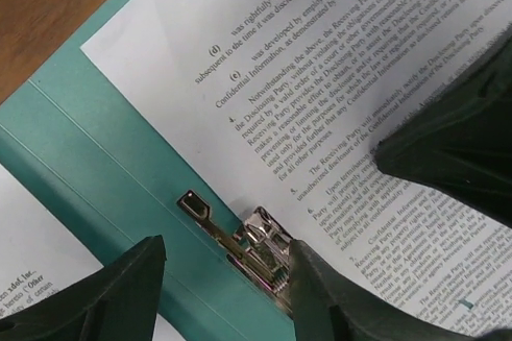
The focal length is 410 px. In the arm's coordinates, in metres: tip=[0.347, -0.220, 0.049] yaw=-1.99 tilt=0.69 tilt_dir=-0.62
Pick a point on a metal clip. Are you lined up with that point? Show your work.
Metal clip: at (258, 248)
Going straight down, the gripper lands at: (217, 227)
Gap right in the picture ≈ 0.018 m
Gap up in the picture ≈ -0.011 m
Picture right, in the arm's axes = (cos(yaw), sin(yaw)) = (cos(-1.99), sin(-1.99)) = (-0.407, -0.913)
Picture up, in the arm's axes = (-sin(yaw), cos(yaw)) = (0.913, -0.407)
Move = gap right * picture right + gap up * picture up = 0.018 * (-0.407, -0.913) + (-0.011) * (0.913, -0.407) = (-0.017, -0.012) m
Target = tip + move = (0.347, -0.220) + (-0.017, -0.012) = (0.330, -0.232) m
Length of the move = sqrt((-0.017)^2 + (-0.012)^2) = 0.021 m
Lined up (within 0.02 m)? 0.021 >= 0.02, so no
